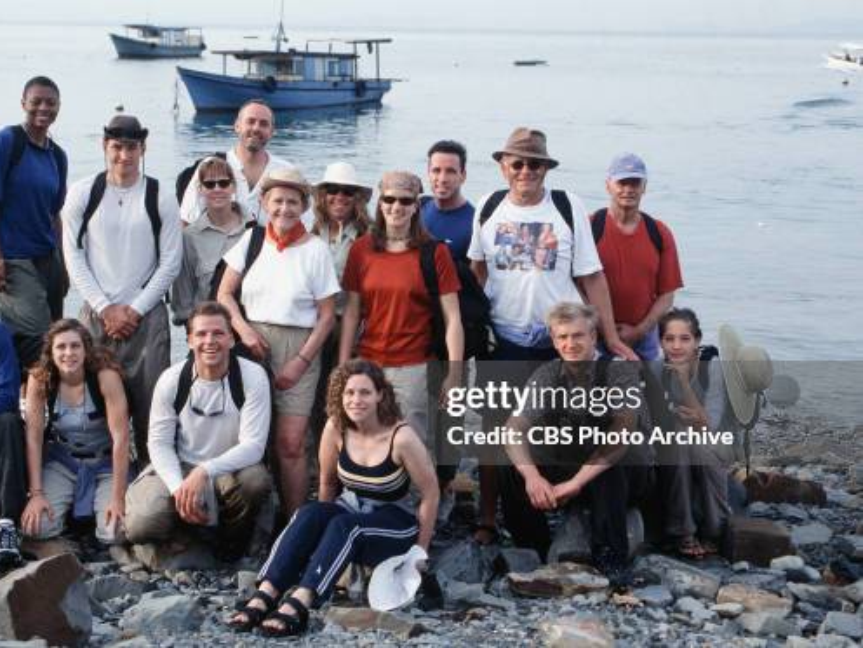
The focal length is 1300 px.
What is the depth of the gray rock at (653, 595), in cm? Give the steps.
Edge pixels: (634, 596), (673, 595)
Real span ≈ 18.8 cm
Span in pixels = √((673 - 634)² + (596 - 595)²) = 39 px
Depth = focal length · real span / span in pixels = 1300 · 18.8 / 39 = 626.7 cm
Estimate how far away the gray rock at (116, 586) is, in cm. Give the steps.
Edge pixels: (89, 593), (143, 584)
Real span ≈ 26.6 cm
Span in pixels = √((143 - 89)² + (593 - 584)²) = 55 px
Depth = focal length · real span / span in pixels = 1300 · 26.6 / 55 = 628.7 cm
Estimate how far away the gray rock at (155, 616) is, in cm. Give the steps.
Edge pixels: (120, 618), (202, 612)
Real span ≈ 36.9 cm
Span in pixels = √((202 - 120)² + (618 - 612)²) = 82 px
Depth = focal length · real span / span in pixels = 1300 · 36.9 / 82 = 585.0 cm
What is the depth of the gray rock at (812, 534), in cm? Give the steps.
Edge pixels: (790, 536), (833, 531)
Real span ≈ 24.4 cm
Span in pixels = √((833 - 790)² + (536 - 531)²) = 43 px
Depth = focal length · real span / span in pixels = 1300 · 24.4 / 43 = 737.7 cm
